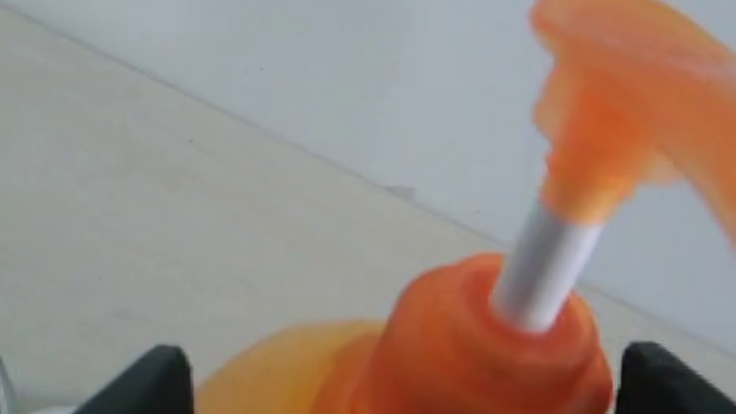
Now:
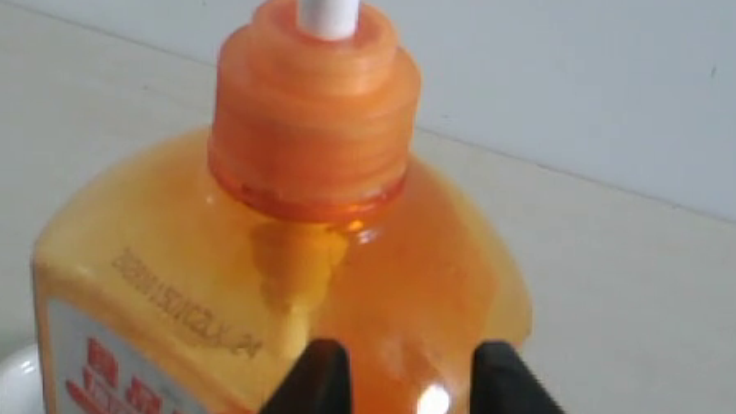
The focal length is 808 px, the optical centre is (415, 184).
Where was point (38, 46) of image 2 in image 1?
[96, 88]
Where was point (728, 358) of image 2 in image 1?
out of view
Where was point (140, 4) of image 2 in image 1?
[201, 63]
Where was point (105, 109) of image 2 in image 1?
[151, 159]
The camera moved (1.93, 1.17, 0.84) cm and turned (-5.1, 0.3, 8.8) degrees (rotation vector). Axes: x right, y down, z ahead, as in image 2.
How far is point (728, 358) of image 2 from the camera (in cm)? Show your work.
In image 1: out of view, so can't triangulate
Estimated depth ≈ 44.9 cm
